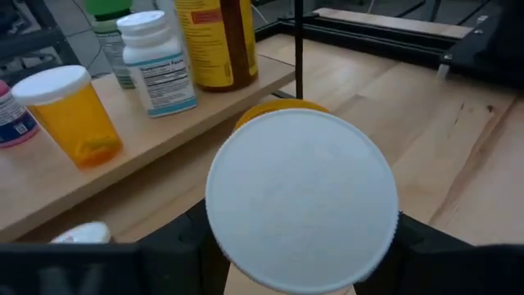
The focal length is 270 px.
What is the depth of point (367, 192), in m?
0.060
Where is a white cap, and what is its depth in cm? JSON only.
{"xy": [303, 197], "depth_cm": 6.0}
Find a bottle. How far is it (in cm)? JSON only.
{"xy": [153, 56], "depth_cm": 21.4}
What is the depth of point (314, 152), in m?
0.065
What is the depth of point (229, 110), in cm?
25.8
